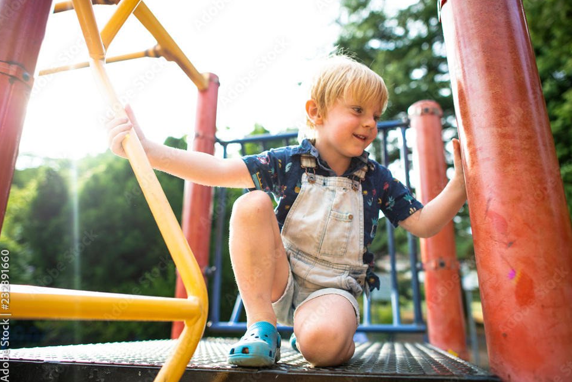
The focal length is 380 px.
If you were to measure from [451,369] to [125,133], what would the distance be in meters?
0.84

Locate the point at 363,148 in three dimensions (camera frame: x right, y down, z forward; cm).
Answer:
(25, -13, 121)

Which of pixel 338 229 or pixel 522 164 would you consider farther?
pixel 338 229

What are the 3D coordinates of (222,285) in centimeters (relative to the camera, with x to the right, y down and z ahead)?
(-84, 124, 504)

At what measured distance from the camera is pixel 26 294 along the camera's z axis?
0.47 metres

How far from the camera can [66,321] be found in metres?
4.80

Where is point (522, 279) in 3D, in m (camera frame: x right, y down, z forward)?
(0.43, 0.16, 0.68)

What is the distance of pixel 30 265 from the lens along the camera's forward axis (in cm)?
511

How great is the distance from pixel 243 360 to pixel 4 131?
65 cm

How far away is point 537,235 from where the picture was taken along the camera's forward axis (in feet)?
2.30

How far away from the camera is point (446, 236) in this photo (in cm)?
178

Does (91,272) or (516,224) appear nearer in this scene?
(516,224)

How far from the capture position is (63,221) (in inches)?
215

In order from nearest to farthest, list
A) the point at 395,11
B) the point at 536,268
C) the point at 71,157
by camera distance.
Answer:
the point at 536,268 → the point at 71,157 → the point at 395,11

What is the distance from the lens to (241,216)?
40.2 inches

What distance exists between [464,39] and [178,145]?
5166 mm

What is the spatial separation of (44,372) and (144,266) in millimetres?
5091

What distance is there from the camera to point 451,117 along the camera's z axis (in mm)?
7227

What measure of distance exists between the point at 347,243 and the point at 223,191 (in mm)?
1303

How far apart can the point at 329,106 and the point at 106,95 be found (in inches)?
26.7

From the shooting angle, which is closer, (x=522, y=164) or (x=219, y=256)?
(x=522, y=164)

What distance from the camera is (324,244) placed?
1.15 metres

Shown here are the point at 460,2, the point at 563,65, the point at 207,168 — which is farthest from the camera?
the point at 563,65
